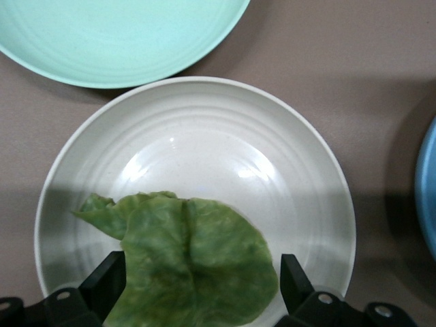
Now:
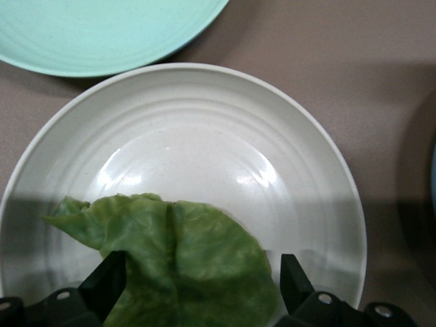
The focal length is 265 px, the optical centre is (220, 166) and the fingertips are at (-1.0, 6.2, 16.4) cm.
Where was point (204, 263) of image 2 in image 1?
[215, 253]
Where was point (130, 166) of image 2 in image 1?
[148, 166]
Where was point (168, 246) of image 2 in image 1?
[183, 238]
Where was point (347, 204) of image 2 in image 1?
[340, 202]
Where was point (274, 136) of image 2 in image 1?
[277, 141]
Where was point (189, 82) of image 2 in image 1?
[203, 93]
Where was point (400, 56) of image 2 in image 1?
[393, 68]
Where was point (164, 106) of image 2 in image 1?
[179, 113]
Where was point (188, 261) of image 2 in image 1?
[201, 250]
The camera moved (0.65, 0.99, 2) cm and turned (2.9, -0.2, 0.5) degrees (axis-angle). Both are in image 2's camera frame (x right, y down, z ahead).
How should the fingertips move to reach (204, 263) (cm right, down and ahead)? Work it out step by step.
In image 1: (215, 253)
Lens distortion: small
Without the rotation = (215, 253) rotated by (-2.9, 0.2, -0.5) degrees = (217, 268)
Disparity in x = 217 - 204 = 13 px
Pixels from centre = 217 - 220 = -3 px
Depth = (focal length × move right - pixels from centre × move ahead) / disparity = (265 × 0.65 - (-3) × 2) / 13 = (172.25 - (-6)) / 13 = 178.25 / 13 = 13.7 cm
Right of the camera = (x - centre x) × depth / focal length = (204 - 220) × 13.7 / 265 = -0.8 cm
Down from the camera = (y - centre y) × depth / focal length = (263 - 166) × 13.7 / 265 = 5.0 cm
Offset = (right, down, depth) - fingertips = (-0.8, 5.0, 13.7) - (-1.0, 6.2, 16.4) = (0.2, -1.2, -2.7) cm
If I closed now, would that point be between the fingertips? maybe
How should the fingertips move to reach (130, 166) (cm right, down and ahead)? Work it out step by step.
In image 1: (148, 166)
Lens distortion: small
Without the rotation = (148, 166) rotated by (-2.9, 0.2, -0.5) degrees = (149, 180)
Disparity in x = 149 - 130 = 19 px
Pixels from centre = 149 - 220 = -71 px
Depth = (focal length × move right - pixels from centre × move ahead) / disparity = (265 × 0.65 - (-71) × 2) / 19 = (172.25 - (-142)) / 19 = 314.25 / 19 = 16.5 cm
Right of the camera = (x - centre x) × depth / focal length = (130 - 220) × 16.5 / 265 = -5.6 cm
Down from the camera = (y - centre y) × depth / focal length = (166 - 166) × 16.5 / 265 = 0.0 cm
Offset = (right, down, depth) - fingertips = (-5.6, 0.0, 16.5) - (-1.0, 6.2, 16.4) = (-4.6, -6.2, 0.1) cm
If I closed now, would that point be between the fingertips? no
